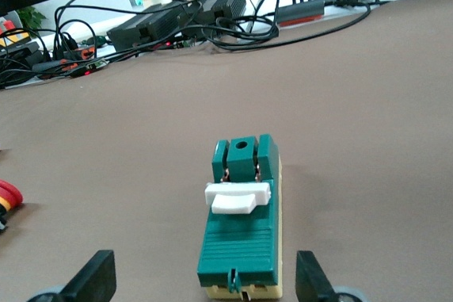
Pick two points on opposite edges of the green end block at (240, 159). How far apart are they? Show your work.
Physical span: about 2.0 cm
Edge pixels: (227, 159), (256, 159)
Span in the image = 256 - 227 = 29 px
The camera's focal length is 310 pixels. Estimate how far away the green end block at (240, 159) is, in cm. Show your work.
Distance = focal length * physical span / span in the image = 310 * 2.0 / 29 = 21.4 cm
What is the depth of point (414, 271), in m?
0.168
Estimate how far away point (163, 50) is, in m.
0.663
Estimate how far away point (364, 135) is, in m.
0.271
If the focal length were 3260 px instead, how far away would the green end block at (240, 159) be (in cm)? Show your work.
Distance = focal length * physical span / span in the image = 3260 * 2.0 / 29 = 224.8 cm
